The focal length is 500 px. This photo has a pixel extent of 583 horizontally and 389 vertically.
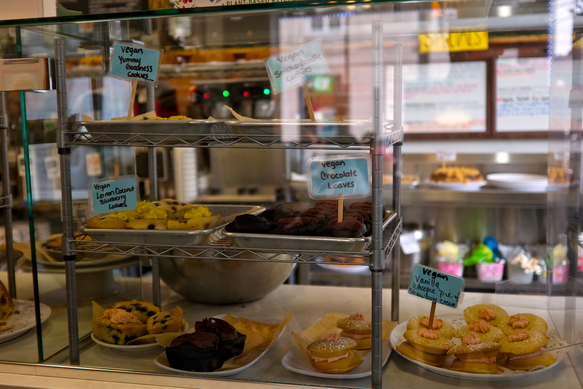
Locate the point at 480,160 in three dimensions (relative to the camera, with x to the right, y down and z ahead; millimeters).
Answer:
(1187, -216, 3152)

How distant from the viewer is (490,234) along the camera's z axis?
9.78ft

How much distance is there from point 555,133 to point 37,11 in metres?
1.56

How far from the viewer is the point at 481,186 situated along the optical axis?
9.76 feet

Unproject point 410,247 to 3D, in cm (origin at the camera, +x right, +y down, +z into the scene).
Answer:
(50, 22, 209)

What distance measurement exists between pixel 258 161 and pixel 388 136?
2.34 metres

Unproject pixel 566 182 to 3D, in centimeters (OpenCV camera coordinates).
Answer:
(70, -3, 127)

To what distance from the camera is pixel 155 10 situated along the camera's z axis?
1132mm

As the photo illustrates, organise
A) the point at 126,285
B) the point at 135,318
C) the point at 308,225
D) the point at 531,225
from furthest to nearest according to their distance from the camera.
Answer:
the point at 531,225 → the point at 126,285 → the point at 135,318 → the point at 308,225

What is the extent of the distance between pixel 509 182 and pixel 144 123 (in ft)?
7.43

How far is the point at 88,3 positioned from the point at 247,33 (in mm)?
510

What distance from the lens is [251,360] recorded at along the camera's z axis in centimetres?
119

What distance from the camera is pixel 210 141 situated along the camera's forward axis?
1145 mm

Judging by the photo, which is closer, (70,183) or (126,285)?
(70,183)

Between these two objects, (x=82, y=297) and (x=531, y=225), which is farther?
(x=531, y=225)

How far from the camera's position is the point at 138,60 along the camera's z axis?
124 centimetres

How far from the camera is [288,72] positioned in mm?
1118

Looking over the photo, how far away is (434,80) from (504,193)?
2.94 ft

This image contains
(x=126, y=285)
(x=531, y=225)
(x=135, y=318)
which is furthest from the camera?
(x=531, y=225)

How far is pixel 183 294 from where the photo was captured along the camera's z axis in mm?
1566

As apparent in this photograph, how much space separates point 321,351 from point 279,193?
2251 millimetres

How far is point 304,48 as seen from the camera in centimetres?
110

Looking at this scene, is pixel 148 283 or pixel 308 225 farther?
pixel 148 283
